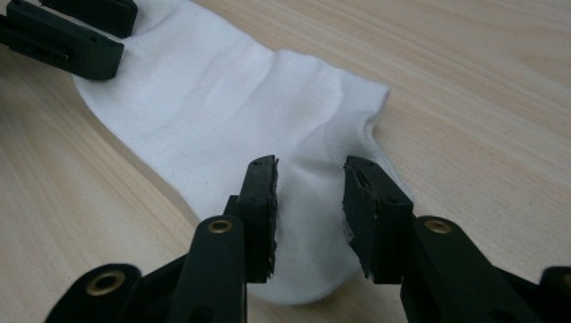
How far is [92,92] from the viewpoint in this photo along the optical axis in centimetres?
14.3

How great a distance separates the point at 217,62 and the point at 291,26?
0.050 metres

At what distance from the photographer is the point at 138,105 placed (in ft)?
0.455

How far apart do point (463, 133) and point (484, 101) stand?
0.020m

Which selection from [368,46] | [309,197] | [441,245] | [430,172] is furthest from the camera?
[368,46]

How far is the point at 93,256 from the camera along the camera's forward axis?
0.388 ft

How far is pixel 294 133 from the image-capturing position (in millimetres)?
110

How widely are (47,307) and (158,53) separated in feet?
0.399

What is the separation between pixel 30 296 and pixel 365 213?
132 millimetres

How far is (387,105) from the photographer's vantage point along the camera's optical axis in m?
0.134

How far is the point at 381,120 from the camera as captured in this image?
5.11 inches

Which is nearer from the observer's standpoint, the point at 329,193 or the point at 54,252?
the point at 329,193

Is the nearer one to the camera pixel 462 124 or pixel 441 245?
pixel 441 245

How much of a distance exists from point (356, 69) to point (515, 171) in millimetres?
80

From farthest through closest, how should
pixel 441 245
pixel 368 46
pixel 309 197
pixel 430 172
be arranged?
pixel 368 46 → pixel 430 172 → pixel 309 197 → pixel 441 245

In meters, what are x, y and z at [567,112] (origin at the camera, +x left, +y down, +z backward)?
(-0.119, -0.021, -0.123)

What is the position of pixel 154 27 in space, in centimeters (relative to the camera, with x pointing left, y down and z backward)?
(7.2, -7.3, -16.0)

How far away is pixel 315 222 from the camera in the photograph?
9.3cm

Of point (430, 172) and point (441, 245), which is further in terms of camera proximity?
point (430, 172)

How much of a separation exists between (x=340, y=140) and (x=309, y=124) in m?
0.016

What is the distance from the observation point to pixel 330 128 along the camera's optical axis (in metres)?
0.103

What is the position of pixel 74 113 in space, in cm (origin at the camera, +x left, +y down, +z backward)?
(11.0, -2.5, -15.2)

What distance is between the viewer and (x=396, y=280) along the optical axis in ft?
0.234
